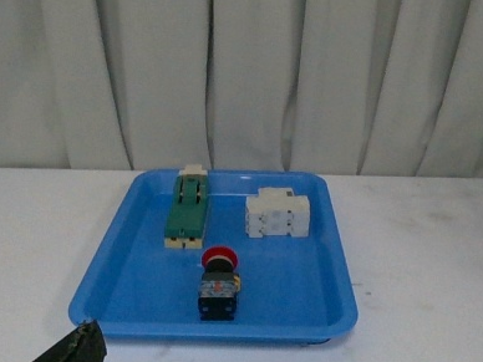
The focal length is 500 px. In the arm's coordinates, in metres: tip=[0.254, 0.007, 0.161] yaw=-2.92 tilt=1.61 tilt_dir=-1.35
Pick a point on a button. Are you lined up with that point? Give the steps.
Button: at (218, 284)
Where the gripper would land if it went straight down: below the image
Error right in the image ~ -0.036 m
Error up in the image ~ 0.316 m
Image right, in the arm's axes = (cos(yaw), sin(yaw)) = (cos(-2.92), sin(-2.92)) = (-0.976, -0.220)
Image up, in the arm's axes = (-sin(yaw), cos(yaw)) = (0.220, -0.976)
Move = error right * image right + error up * image up = -0.036 * (-0.976, -0.220) + 0.316 * (0.220, -0.976) = (0.105, -0.300) m
New position = tip + move = (0.254, 0.007) + (0.105, -0.300) = (0.359, -0.293) m
Length of the move = sqrt(0.105**2 + (-0.300)**2) = 0.318 m
Lined up (within 0.02 m)? 0.318 >= 0.02, so no
